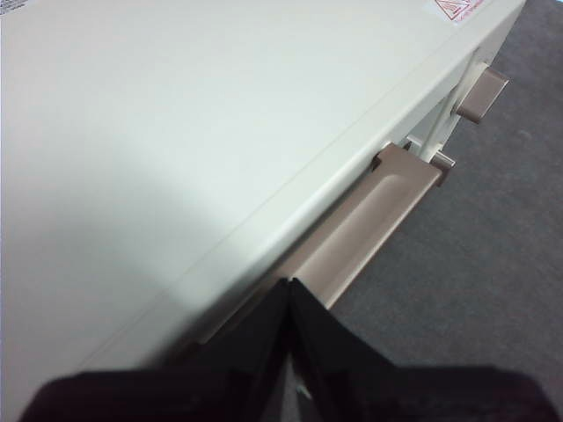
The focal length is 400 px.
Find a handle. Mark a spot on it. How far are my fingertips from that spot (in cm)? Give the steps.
Where the fingertips would meet: at (291, 307), depth ≈ 12.3 cm
Handle: at (361, 229), depth ≈ 15.5 cm
Ahead = object depth - fingertip depth = 15.5 - 12.3 = 3.2 cm
Right of the fingertips ≈ 2.7 cm
Down from the fingertips ≈ -2.3 cm
Total distance = √(ahead² + right² + down²) = √(3.2² + 2.7² + (-2.3)²) = 4.8 cm
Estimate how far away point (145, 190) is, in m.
0.145
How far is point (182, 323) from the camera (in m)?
0.122
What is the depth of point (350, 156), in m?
0.158
